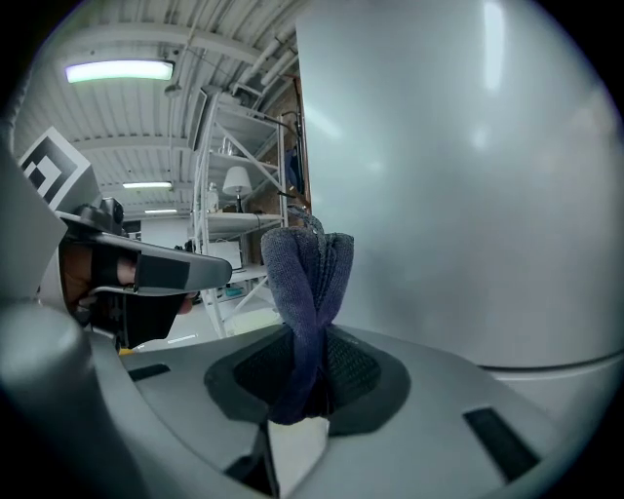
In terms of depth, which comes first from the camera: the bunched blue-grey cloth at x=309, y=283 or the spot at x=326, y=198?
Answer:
the bunched blue-grey cloth at x=309, y=283
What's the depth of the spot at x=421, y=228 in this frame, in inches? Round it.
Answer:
4in
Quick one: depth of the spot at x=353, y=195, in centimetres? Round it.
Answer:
15cm
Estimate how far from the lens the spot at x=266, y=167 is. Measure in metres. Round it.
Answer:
1.04m
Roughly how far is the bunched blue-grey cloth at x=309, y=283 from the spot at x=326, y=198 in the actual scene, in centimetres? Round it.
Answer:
11cm
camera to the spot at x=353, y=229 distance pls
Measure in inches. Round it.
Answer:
6in
